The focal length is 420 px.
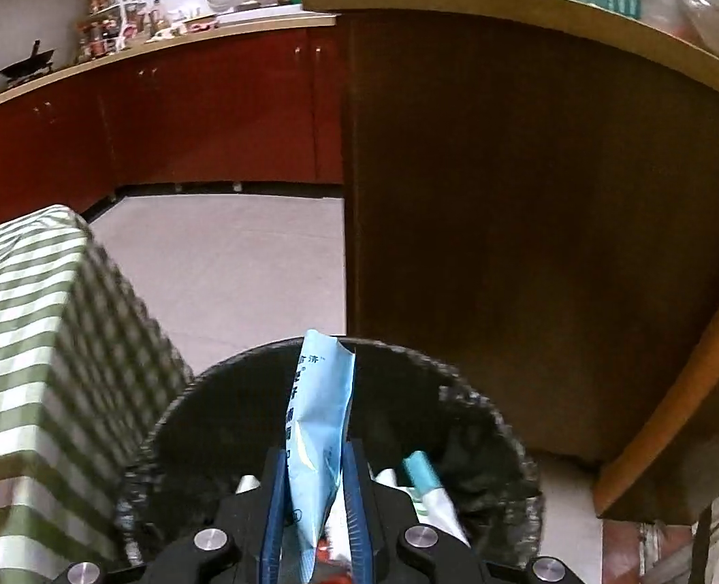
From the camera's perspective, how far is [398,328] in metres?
0.63

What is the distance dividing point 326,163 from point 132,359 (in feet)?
4.78

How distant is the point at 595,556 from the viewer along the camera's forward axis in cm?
59.2

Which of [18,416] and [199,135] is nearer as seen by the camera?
[18,416]

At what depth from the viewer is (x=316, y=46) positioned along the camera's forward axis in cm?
137.2

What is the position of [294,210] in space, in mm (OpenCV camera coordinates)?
(-259, -337, 1687)

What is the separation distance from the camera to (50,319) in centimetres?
20.4

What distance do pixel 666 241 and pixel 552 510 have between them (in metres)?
0.55

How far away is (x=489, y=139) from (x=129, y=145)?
1.88 metres

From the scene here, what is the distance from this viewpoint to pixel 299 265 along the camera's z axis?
1365mm

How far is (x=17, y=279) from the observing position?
0.807 feet

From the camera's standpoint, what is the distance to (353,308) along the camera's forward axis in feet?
2.07

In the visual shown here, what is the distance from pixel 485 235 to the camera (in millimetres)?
509

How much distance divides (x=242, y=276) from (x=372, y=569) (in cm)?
131.5

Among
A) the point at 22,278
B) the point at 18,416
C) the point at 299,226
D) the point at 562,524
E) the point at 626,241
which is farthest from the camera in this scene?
the point at 299,226

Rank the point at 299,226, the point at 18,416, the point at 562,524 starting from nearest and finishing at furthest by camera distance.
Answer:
the point at 18,416 → the point at 562,524 → the point at 299,226

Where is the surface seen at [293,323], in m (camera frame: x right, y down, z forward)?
(-0.179, 0.086, 1.135)

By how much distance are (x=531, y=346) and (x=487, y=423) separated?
39.7 cm

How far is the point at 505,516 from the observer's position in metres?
0.20

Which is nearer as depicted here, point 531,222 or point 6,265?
point 6,265

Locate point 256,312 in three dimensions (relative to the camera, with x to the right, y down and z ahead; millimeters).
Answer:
(-294, 57, 1174)

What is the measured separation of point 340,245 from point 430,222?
0.96 meters

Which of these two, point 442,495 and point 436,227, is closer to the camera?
point 442,495
